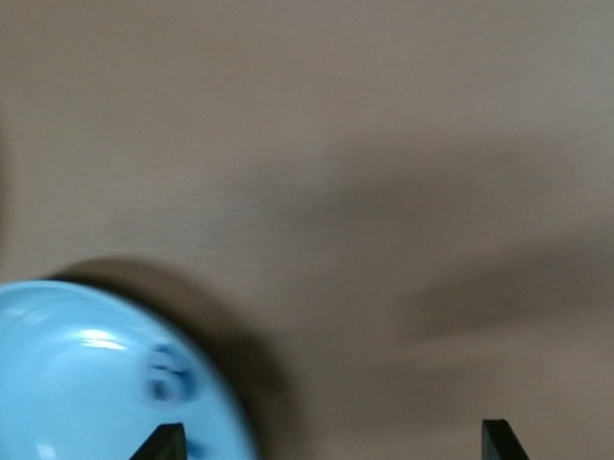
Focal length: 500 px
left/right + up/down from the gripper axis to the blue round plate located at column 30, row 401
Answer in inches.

It's 6.7in left and 1.4in down in the gripper's frame.

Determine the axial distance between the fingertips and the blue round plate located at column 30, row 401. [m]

0.102m ahead.

